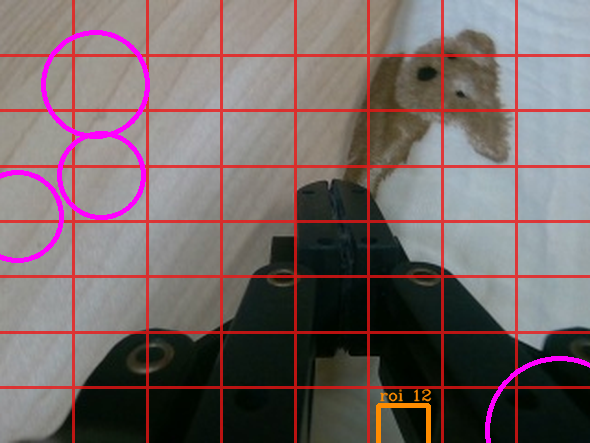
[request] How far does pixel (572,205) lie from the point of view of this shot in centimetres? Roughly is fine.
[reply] 11 centimeters
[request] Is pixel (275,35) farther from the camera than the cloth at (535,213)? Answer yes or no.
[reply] yes
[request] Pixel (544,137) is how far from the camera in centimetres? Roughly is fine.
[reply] 11 centimeters
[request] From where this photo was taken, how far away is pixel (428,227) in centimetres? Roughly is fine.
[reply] 10 centimeters
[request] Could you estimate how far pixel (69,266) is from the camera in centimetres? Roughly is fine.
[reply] 11 centimeters
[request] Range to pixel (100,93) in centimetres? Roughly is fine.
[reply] 12 centimeters
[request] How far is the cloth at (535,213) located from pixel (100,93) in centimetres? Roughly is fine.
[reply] 13 centimeters
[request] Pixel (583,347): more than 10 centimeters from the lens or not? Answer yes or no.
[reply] no
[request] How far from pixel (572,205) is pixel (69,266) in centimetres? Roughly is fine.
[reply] 14 centimeters
